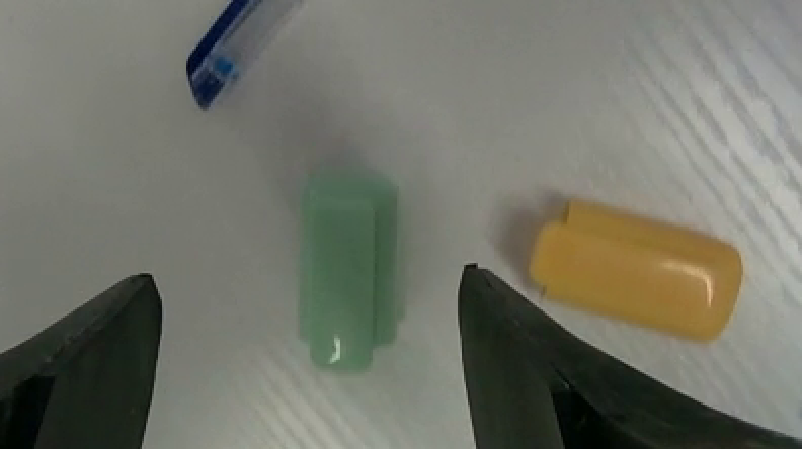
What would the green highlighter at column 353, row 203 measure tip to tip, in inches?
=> I'd say 1.8 in.
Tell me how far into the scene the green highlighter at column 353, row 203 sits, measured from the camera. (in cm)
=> 17.8 cm.
